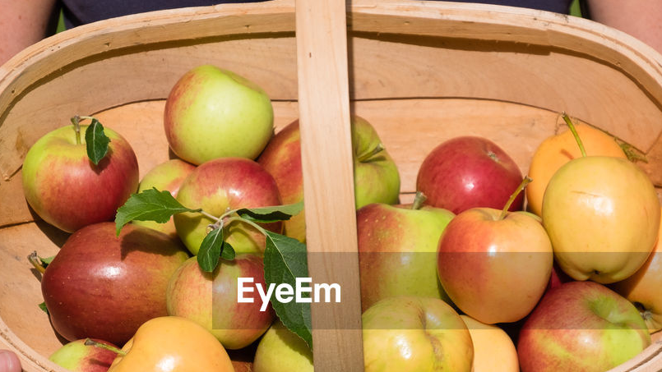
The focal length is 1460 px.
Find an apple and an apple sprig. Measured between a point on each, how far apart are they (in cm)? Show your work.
Apple: at (109, 281), depth: about 81.5 cm
Apple sprig: at (218, 250), depth: about 80.1 cm
Offset across the image: about 6.4 cm
Depth offset = 81.5 - 80.1 = 1.4 cm
Straight-line distance = sqrt(offset across the image^2 + depth offset^2) = sqrt(6.4^2 + 1.4^2) = 6.6 cm
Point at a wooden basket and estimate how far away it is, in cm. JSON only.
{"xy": [408, 115], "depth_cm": 91.8}
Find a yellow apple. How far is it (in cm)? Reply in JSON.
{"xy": [174, 363], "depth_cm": 76.0}
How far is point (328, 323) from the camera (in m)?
0.694
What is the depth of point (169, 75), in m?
0.894
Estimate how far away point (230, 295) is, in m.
0.799
